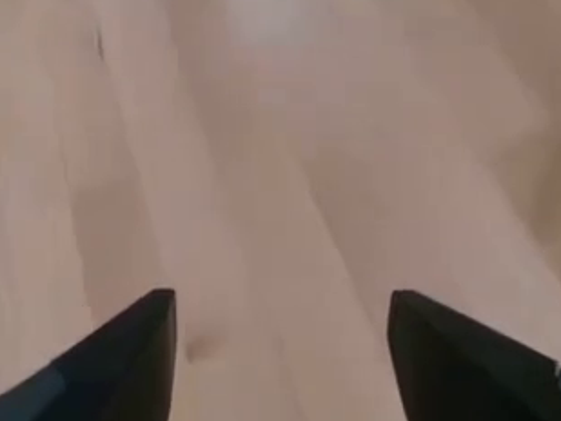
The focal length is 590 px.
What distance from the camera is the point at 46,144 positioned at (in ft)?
1.268

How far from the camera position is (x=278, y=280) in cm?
32.0

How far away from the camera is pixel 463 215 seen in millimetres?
327

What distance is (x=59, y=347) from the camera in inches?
12.37

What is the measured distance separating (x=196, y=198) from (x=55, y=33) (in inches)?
7.75

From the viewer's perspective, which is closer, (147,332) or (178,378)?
(147,332)

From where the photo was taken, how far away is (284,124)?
1.216 ft

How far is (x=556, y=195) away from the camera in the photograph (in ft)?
1.073

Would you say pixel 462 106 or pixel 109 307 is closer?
pixel 109 307

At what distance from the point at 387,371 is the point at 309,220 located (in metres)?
0.093

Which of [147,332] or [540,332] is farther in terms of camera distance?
[540,332]

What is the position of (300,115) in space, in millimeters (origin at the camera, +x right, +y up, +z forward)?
(11, 59, 373)

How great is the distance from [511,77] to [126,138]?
24.1 cm

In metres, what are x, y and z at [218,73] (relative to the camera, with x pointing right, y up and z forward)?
(-0.043, 0.092, 0.398)

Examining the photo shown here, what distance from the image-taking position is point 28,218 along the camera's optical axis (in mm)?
358

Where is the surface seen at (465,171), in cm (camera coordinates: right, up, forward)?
(10.2, 2.2, 34.0)

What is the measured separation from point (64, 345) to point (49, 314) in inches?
0.87

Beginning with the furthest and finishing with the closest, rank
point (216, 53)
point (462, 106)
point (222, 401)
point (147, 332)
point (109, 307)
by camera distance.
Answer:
1. point (216, 53)
2. point (462, 106)
3. point (109, 307)
4. point (222, 401)
5. point (147, 332)

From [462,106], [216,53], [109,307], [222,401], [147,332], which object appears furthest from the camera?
[216,53]

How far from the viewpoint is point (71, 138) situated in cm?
38.7

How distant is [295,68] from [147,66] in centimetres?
10.4

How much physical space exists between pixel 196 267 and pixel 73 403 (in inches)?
10.47

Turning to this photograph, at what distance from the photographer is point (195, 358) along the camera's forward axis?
0.997 feet
